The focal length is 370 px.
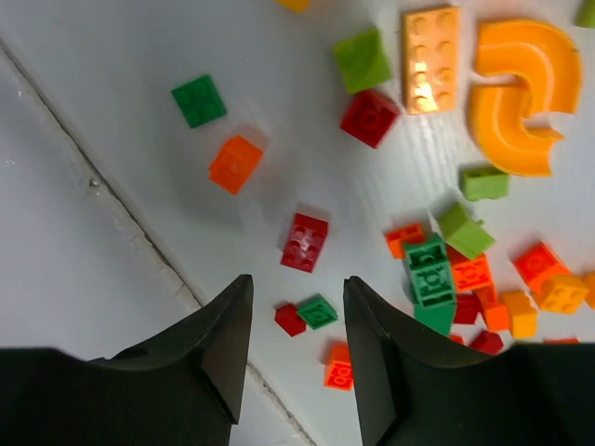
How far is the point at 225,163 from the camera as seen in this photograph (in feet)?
0.46

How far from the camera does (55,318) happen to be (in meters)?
0.21

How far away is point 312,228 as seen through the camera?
0.16m

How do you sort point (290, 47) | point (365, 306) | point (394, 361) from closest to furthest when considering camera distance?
point (394, 361) → point (365, 306) → point (290, 47)

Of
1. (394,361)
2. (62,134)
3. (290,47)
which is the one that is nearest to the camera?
(394,361)

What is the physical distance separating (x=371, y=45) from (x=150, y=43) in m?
0.08

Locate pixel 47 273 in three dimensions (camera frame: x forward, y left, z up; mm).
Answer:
(190, 134, -24)

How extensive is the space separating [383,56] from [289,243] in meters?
0.09

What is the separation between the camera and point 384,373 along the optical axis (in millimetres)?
77

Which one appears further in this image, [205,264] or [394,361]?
[205,264]

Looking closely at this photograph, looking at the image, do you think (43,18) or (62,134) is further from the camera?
(62,134)

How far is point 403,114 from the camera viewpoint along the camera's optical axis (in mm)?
137

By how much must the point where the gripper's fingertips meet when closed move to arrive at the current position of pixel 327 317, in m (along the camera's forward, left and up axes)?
(0.045, -0.015, -0.026)

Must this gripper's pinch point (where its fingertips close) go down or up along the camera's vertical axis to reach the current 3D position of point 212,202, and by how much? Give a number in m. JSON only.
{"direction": "up", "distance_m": 0.033}

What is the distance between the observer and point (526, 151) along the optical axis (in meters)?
0.13

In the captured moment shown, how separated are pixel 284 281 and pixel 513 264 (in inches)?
4.26

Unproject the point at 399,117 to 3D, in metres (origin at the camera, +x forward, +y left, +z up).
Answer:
(0.127, -0.033, 0.038)

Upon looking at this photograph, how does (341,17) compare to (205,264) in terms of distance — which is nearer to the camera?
(341,17)

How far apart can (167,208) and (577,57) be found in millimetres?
165

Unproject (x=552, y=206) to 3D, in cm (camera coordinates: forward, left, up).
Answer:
(15.1, -10.3, 0.9)

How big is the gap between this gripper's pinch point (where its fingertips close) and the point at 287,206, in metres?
0.03

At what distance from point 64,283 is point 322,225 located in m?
0.14

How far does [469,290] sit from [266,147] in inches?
4.66

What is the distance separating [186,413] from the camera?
62mm

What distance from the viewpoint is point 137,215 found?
172 millimetres

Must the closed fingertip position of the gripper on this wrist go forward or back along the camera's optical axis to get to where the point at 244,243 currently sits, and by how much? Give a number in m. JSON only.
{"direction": "forward", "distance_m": 0.026}

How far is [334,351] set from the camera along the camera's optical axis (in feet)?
0.67
